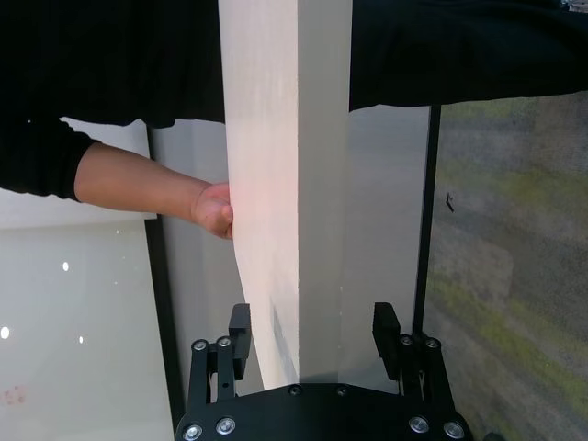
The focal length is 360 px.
In the depth comparison of the surface at [396, 277] and the surface at [571, 99], the closer one is the surface at [571, 99].
In the depth comparison of the surface at [419, 98] and the surface at [179, 279], the closer one is the surface at [419, 98].
In the depth comparison of the surface at [96, 30] and the surface at [470, 329], the closer one is the surface at [96, 30].
The image puts the surface at [474, 224] at a depth of 46 inches.
